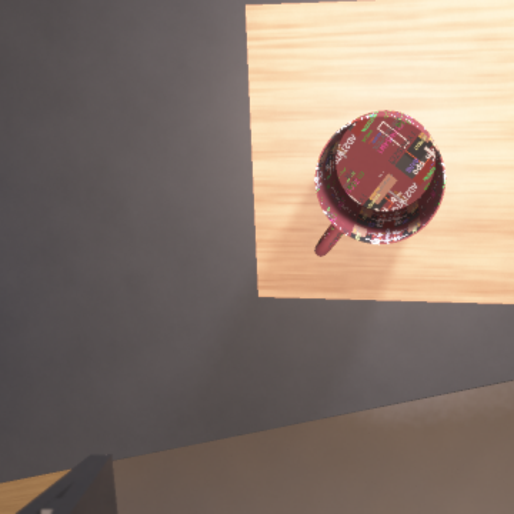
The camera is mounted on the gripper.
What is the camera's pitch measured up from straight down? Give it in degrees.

20

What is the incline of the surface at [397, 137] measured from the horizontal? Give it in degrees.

0

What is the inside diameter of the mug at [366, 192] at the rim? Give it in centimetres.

8.9

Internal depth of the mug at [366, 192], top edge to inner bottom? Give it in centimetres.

10.8

